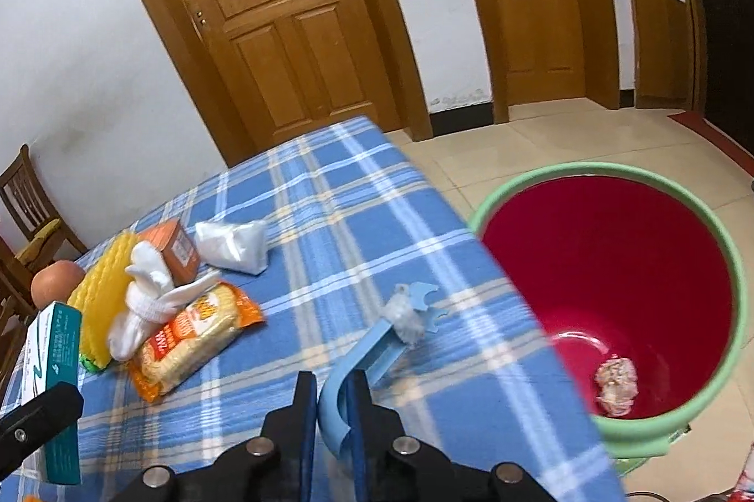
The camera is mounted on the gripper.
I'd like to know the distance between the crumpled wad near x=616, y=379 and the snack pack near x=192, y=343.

~43.6cm

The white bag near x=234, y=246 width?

~3.5cm

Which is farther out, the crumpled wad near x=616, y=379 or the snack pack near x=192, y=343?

The crumpled wad

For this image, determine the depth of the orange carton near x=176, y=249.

~24.7cm

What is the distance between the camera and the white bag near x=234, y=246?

~23.3cm

